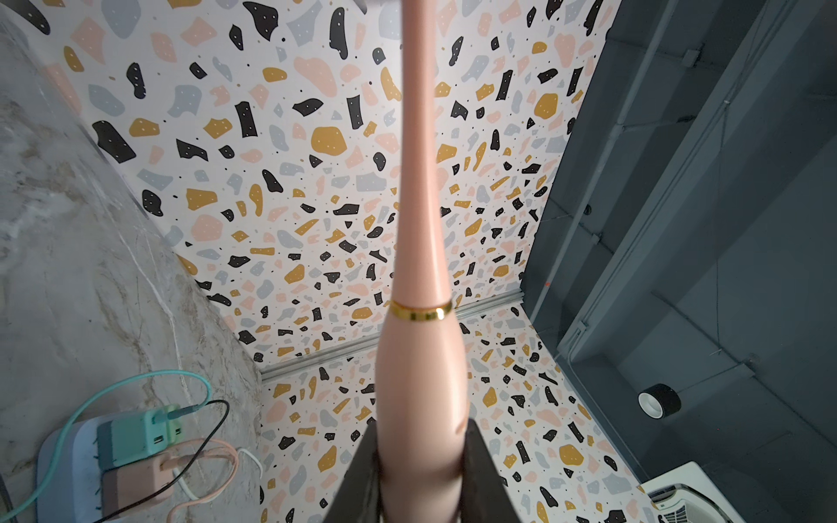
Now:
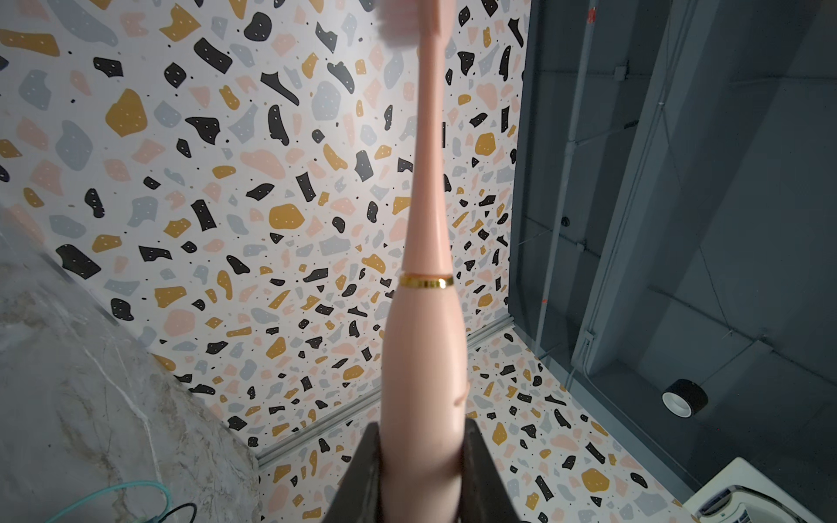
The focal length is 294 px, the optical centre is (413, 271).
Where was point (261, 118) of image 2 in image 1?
[323, 20]
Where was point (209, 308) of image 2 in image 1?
[237, 221]
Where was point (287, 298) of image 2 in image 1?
[314, 227]
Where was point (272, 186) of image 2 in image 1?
[321, 103]
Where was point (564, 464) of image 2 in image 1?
[545, 436]
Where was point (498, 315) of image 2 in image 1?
[509, 288]
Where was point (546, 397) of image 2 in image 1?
[540, 374]
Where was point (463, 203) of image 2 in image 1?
[507, 166]
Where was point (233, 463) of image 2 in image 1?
[241, 372]
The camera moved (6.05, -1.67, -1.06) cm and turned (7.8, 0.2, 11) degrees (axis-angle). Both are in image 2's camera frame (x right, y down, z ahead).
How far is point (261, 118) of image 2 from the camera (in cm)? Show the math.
Same point in image 1: (323, 20)
Lens distortion: small, but non-square pixels can throw off triangulation
Estimated depth ~ 49.9 cm
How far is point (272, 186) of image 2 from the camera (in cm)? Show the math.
Same point in image 1: (321, 103)
Lens distortion: small, but non-square pixels can throw off triangulation
Estimated depth ~ 55.7 cm
